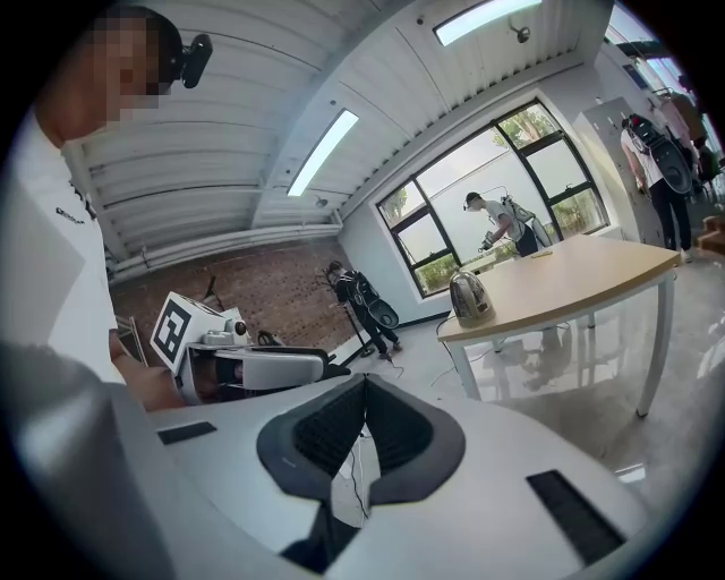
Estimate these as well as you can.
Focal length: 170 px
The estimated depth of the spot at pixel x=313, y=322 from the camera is 278.0 centimetres.
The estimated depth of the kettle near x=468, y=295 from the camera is 52.5 centimetres.
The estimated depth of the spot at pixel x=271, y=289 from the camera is 247.5 centimetres.
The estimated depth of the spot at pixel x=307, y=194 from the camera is 247.8 centimetres.
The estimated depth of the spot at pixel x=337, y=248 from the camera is 368.6 centimetres.
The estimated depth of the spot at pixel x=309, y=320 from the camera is 275.1 centimetres.
